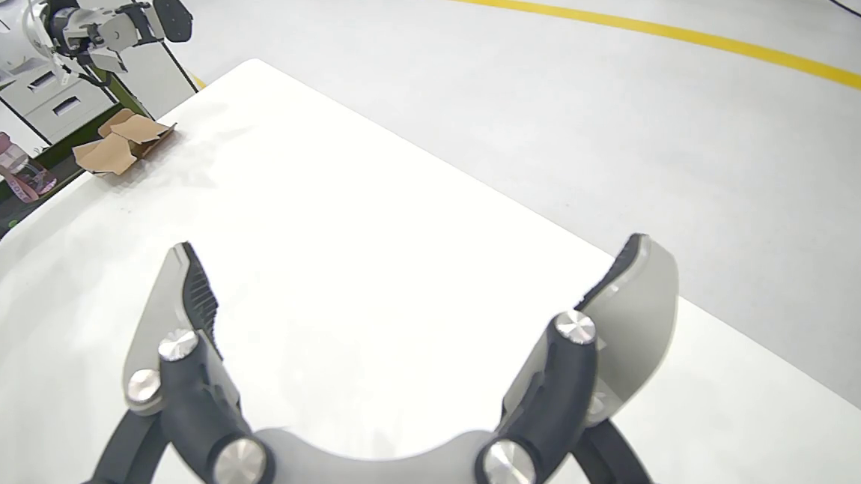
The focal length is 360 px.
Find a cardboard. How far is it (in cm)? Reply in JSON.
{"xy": [129, 135], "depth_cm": 57.5}
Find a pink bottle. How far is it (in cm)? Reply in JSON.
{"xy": [25, 176], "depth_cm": 90.2}
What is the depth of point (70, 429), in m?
0.335
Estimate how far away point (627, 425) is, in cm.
22.6
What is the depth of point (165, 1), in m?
0.433
